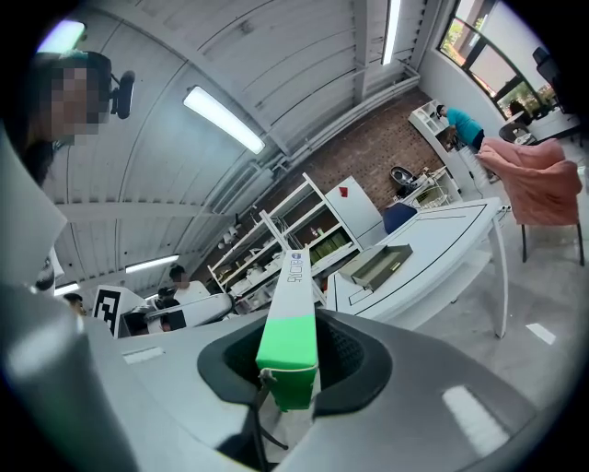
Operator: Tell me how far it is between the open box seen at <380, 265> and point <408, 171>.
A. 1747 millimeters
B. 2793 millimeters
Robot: B.
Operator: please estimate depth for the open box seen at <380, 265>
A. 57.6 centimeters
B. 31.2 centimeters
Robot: A.
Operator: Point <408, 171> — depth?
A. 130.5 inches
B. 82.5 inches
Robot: B.
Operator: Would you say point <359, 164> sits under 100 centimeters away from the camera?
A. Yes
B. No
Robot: B.
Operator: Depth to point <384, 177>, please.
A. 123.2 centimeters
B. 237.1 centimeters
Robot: B.
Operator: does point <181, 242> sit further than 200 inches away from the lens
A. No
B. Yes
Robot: A.
